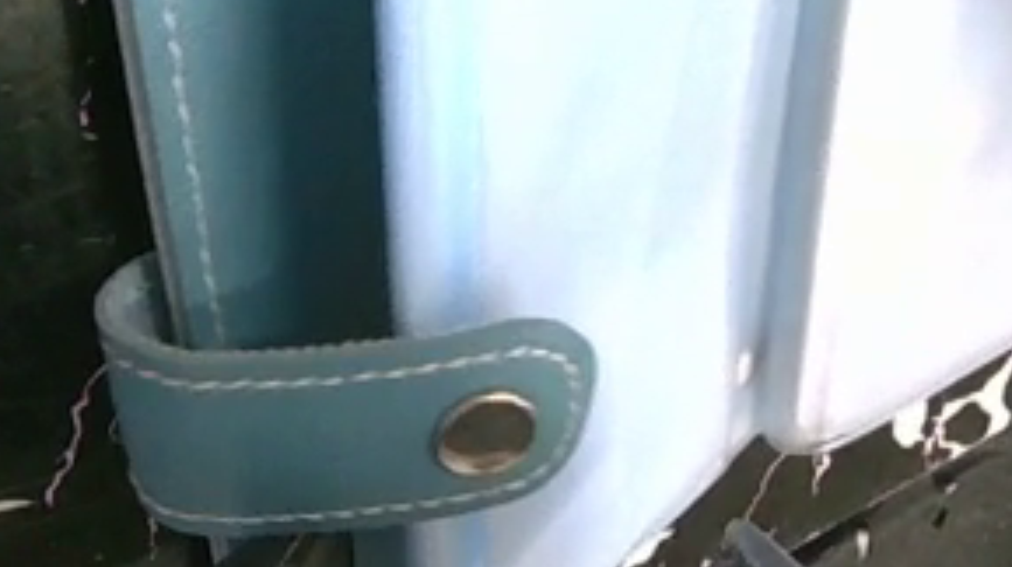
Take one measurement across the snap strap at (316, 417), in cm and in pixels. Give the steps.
Real size ≈ 4.0 cm
Endpoints: (111, 388), (565, 454)
Size in pixels = √((565 - 111)² + (454 - 388)²) = 459 px
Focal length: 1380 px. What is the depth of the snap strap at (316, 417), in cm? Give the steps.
Distance = focal length · real size / size in pixels = 1380 · 4.0 / 459 = 12.0 cm
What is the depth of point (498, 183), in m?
0.12
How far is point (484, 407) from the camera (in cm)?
12.0
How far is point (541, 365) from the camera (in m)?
0.12
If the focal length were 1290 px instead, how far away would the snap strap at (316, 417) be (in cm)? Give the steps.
Distance = focal length · real size / size in pixels = 1290 · 4.0 / 459 = 11.2 cm
